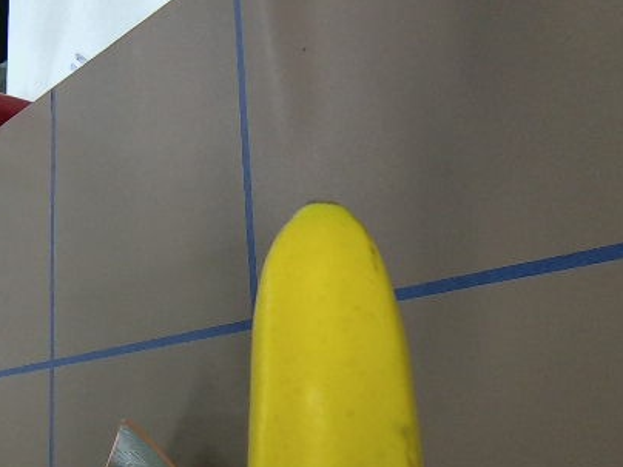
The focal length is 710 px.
**The point at (x=40, y=56) is less than 60 cm from camera, true? (Y/N)**
N

**The point at (x=370, y=299) is less than 38 cm from camera, true? (Y/N)**
Y

**The point at (x=596, y=170) is less than 100 cm from camera, true? (Y/N)**
Y

**The point at (x=67, y=361) is less than 64 cm from camera, true? (Y/N)**
N

